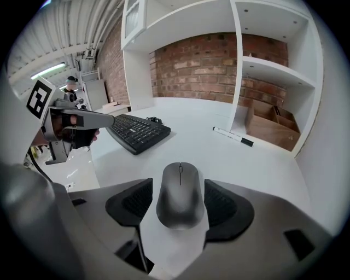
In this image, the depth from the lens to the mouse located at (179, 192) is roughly 99mm.
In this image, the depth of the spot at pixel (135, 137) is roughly 232mm.
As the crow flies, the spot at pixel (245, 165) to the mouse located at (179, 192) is 164mm.
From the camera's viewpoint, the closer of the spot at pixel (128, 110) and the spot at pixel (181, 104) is the spot at pixel (181, 104).
